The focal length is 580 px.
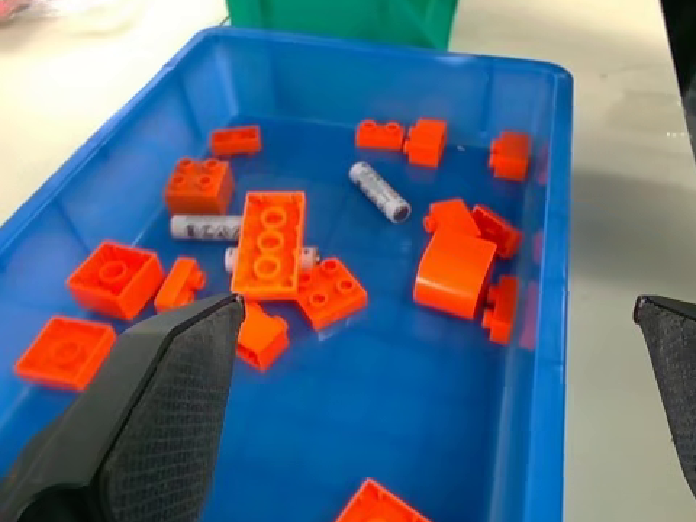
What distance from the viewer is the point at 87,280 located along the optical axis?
264mm

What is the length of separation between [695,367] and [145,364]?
0.248 feet

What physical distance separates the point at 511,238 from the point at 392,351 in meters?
0.087

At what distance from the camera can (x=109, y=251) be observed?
0.275m

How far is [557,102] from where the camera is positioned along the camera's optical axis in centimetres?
29.9

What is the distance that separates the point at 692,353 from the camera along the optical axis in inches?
3.17

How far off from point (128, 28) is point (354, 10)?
231mm

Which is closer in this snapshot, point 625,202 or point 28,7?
point 625,202

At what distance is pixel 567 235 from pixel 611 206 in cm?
11.7

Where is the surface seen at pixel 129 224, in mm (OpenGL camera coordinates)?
(-110, 18, -297)

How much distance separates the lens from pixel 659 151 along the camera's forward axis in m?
0.369

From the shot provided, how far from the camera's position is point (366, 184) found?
31.8 cm

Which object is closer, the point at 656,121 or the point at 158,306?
the point at 158,306

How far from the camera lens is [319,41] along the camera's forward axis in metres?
0.351

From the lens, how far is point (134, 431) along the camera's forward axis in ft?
0.207

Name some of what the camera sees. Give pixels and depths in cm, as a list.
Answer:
- long orange block (268,242): 27.4 cm

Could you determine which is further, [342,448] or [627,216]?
[627,216]

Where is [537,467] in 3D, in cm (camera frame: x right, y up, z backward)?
(5.4, -5.9, -15.9)
